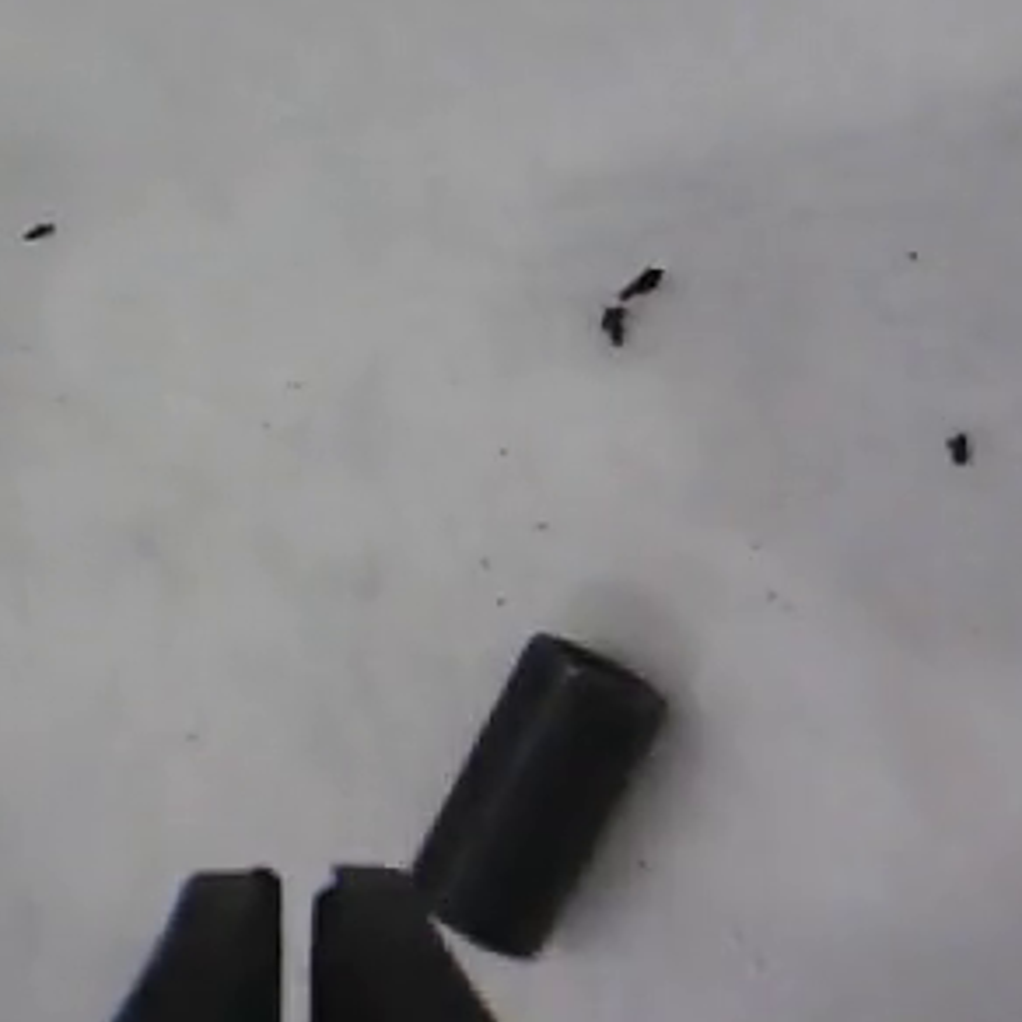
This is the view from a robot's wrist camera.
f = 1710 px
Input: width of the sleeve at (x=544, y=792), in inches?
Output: ~0.7 in.
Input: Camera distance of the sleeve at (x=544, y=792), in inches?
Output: ~7.7 in.
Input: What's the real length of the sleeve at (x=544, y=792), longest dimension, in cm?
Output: ~3.5 cm.
